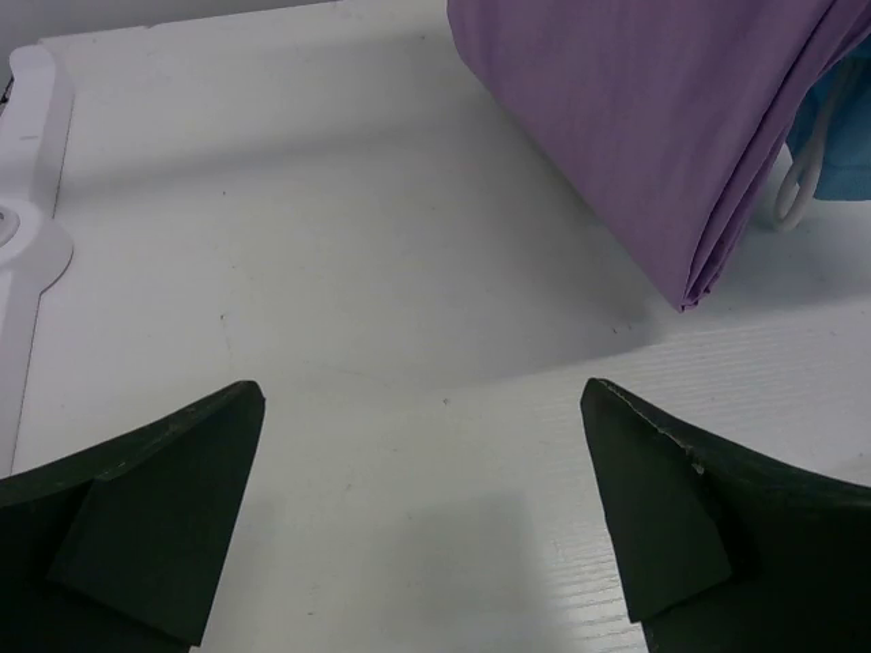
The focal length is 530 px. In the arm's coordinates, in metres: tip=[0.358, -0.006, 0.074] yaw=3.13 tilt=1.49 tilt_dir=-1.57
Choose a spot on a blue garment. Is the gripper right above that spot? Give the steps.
Blue garment: at (845, 177)
Going straight down, the gripper lands at: (437, 485)
Error right in the image ~ 0.169 m
Error up in the image ~ 0.101 m
Image right, in the arm's axes = (cos(yaw), sin(yaw)) = (cos(3.13), sin(3.13)) = (-1.000, 0.012)
Image up, in the arm's axes = (-sin(yaw), cos(yaw)) = (-0.012, -1.000)
Move = error right * image right + error up * image up = 0.169 * (-1.000, 0.012) + 0.101 * (-0.012, -1.000) = (-0.170, -0.099) m
New position = tip + move = (0.358, -0.006) + (-0.170, -0.099) = (0.188, -0.105) m
Length of the move = sqrt((-0.170)**2 + (-0.099)**2) = 0.197 m
Lined up (within 0.02 m)? 0.197 >= 0.02, so no
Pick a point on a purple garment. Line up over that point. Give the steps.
Purple garment: at (660, 102)
Going straight down, the gripper lands at: (437, 485)
Error right in the image ~ 0.086 m
Error up in the image ~ 0.103 m
Image right, in the arm's axes = (cos(yaw), sin(yaw)) = (cos(3.13), sin(3.13)) = (-1.000, 0.012)
Image up, in the arm's axes = (-sin(yaw), cos(yaw)) = (-0.012, -1.000)
Move = error right * image right + error up * image up = 0.086 * (-1.000, 0.012) + 0.103 * (-0.012, -1.000) = (-0.087, -0.102) m
New position = tip + move = (0.358, -0.006) + (-0.087, -0.102) = (0.271, -0.108) m
Length of the move = sqrt((-0.087)**2 + (-0.102)**2) = 0.134 m
Lined up before moving (within 0.02 m)? 0.134 >= 0.02, so no
